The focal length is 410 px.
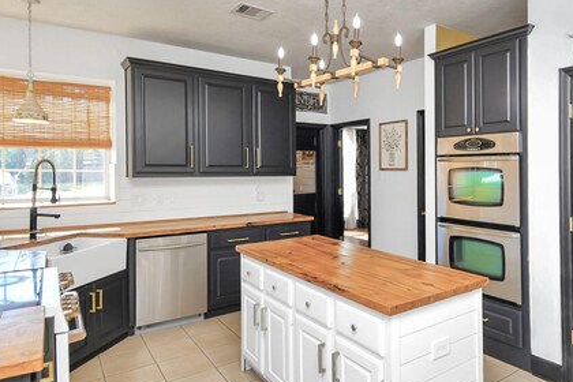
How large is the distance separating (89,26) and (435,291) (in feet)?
12.1

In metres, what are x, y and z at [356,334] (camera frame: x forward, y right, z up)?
(1.83, 0.31, -0.62)

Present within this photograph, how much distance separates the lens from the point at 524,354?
287cm

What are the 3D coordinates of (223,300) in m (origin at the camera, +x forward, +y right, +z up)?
(4.13, -0.58, -1.03)

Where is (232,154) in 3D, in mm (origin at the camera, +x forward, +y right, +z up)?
(4398, -549, 391)

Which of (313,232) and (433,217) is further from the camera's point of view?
(313,232)

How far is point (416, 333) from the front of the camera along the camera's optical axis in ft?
5.68

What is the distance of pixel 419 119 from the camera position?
465 centimetres

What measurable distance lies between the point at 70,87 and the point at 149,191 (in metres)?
1.19

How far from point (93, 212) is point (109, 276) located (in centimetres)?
82

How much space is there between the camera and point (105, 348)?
3.48 m

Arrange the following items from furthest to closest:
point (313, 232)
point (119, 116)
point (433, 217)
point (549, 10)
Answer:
1. point (313, 232)
2. point (119, 116)
3. point (433, 217)
4. point (549, 10)

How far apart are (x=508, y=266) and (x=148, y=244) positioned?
2888mm

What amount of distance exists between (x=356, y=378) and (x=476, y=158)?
76.6 inches

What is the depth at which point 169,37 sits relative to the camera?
4.09 m

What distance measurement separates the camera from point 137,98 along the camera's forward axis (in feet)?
12.7

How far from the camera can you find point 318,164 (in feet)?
20.4

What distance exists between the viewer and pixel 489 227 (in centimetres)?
298

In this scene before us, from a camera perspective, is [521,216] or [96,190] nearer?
[521,216]

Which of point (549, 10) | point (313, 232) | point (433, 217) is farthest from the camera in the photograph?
point (313, 232)

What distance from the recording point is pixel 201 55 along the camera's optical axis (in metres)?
4.55

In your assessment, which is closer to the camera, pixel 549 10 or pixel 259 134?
pixel 549 10

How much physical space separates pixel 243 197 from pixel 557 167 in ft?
10.6
